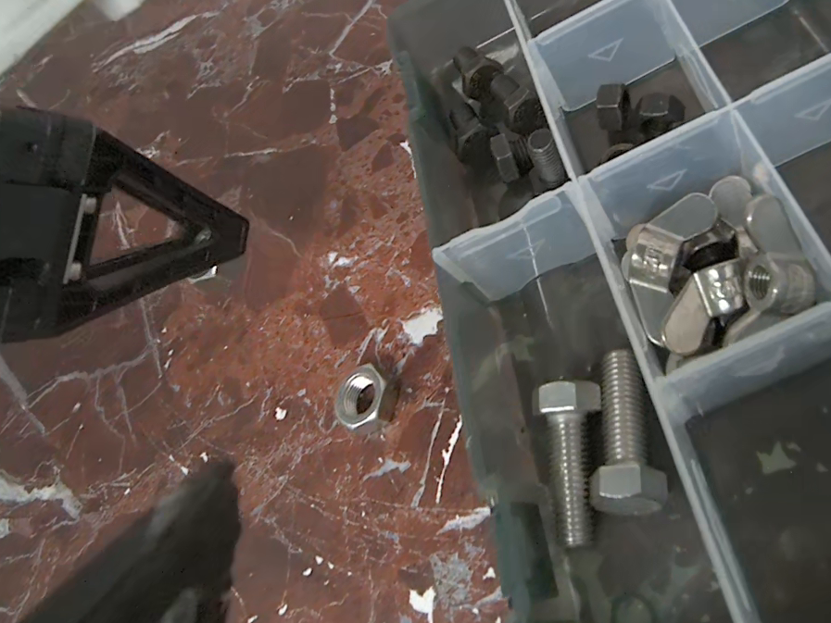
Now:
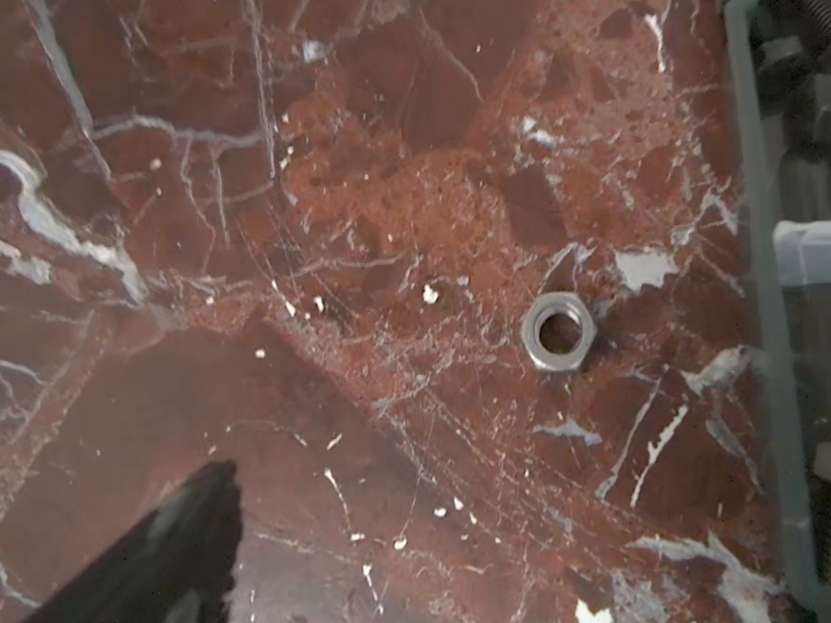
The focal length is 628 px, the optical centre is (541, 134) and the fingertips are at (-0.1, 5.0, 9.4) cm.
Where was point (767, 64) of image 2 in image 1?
[462, 143]
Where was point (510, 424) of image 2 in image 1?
[347, 482]
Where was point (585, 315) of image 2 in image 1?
[376, 376]
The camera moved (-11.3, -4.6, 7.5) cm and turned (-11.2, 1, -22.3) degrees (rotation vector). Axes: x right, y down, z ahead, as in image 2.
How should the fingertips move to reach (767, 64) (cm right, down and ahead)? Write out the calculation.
Same point in image 1: (462, 143)
Lens distortion: small
With the camera's turn undone = (462, 143) rotated by (11.2, -1, 22.3) degrees = (476, -12)
Shift in x = 476 − 767 = -291 px
Pixels from centre = 476 − 541 = -65 px
Depth = (focal length × move right − pixels from centre × move ahead) ÷ shift = (628 × (-11.3) − (-65) × 7.5) ÷ (-291) = (-7096.4 − (-487.5)) ÷ (-291) = -6608.9 ÷ (-291) = 22.7 cm
Right of the camera = (x − centre x) × depth ÷ focal length = (767 − 541) × 22.7 ÷ 628 = 8.2 cm
Down from the camera = (y − centre y) × depth ÷ focal length = (64 − 134) × 22.7 ÷ 628 = -2.5 cm
From the fingertips = (right, down, depth) − fingertips = (8.2, -2.5, 22.7) − (-0.1, 5.0, 9.4) = (8.3, -7.5, 13.3) cm
Between the fingers? no
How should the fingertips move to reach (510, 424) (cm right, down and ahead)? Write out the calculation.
Same point in image 1: (347, 482)
Lens distortion: small
With the camera's turn undone = (347, 482) rotated by (11.2, -1, 22.3) degrees = (261, 248)
Shift in x = 261 − 510 = -249 px
Pixels from centre = 261 − 541 = -280 px
Depth = (focal length × move right − pixels from centre × move ahead) ÷ shift = (628 × (-11.3) − (-280) × 7.5) ÷ (-249) = (-7096.4 − (-2100)) ÷ (-249) = -4996.4 ÷ (-249) = 20.1 cm
Right of the camera ≈ -1.0 cm
Down from the camera ≈ 8.7 cm
From the fingertips = (right, down, depth) − fingertips = (-1.0, 8.7, 20.1) − (-0.1, 5.0, 9.4) = (-0.9, 3.7, 10.7) cm
Between the fingers? no
